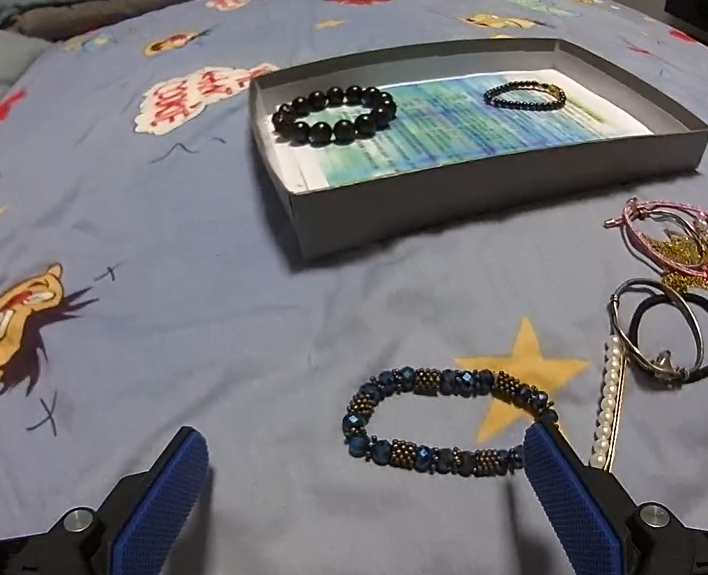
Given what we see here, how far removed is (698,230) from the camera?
0.598 feet

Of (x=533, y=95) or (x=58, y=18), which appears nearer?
(x=533, y=95)

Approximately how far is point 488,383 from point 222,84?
36.8 cm

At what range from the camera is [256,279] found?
0.626ft

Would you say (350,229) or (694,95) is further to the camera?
(694,95)

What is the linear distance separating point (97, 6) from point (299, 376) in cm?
119.4

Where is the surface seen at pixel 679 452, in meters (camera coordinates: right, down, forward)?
(0.120, 0.059, 0.116)

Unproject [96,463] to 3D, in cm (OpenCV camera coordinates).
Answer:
(-9.2, 6.1, 12.3)

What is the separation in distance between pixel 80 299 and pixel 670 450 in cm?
27.3

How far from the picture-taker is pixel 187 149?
284mm

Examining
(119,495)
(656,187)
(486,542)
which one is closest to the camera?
(119,495)

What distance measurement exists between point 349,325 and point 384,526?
0.076 meters

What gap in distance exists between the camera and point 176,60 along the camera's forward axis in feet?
1.532

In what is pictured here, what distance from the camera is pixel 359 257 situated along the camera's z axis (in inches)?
7.61

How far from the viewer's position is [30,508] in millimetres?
111

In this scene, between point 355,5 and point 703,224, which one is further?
point 355,5

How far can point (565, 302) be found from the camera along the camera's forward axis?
16.3 cm

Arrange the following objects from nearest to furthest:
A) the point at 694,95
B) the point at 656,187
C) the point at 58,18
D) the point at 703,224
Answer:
the point at 703,224 → the point at 656,187 → the point at 694,95 → the point at 58,18

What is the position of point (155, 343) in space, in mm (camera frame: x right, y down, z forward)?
(-80, 21, 158)

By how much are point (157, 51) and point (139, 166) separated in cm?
39.6

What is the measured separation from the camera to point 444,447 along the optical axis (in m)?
0.128

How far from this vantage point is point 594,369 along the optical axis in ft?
0.468

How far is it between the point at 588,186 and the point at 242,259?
0.625 ft
